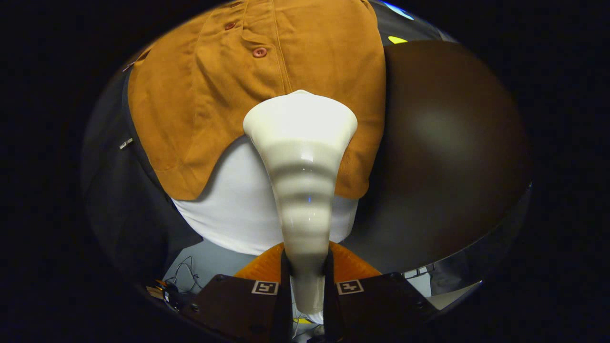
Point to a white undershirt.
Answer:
[234, 209]

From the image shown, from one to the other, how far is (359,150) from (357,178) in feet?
0.121

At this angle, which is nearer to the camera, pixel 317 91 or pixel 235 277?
pixel 235 277

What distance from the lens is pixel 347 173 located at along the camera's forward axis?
0.164 metres

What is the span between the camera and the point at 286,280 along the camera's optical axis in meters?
0.077

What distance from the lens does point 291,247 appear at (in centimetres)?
10.6

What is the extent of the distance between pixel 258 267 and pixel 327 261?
52 millimetres

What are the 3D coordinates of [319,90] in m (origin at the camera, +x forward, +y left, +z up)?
(0.122, -0.009, 0.093)

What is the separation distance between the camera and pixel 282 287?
69 mm

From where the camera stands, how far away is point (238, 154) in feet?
0.529

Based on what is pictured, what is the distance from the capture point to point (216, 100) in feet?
0.408

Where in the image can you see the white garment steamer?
[303, 181]

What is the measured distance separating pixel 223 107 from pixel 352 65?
13.7 centimetres

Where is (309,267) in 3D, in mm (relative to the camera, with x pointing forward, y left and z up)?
(100, 0, -79)

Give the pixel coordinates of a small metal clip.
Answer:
(126, 143)

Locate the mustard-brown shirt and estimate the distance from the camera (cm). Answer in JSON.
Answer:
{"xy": [205, 104], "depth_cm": 12.5}

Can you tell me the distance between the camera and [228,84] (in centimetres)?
11.3

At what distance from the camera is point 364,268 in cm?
8.6

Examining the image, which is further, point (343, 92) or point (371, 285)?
point (343, 92)

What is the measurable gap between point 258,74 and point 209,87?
58 mm
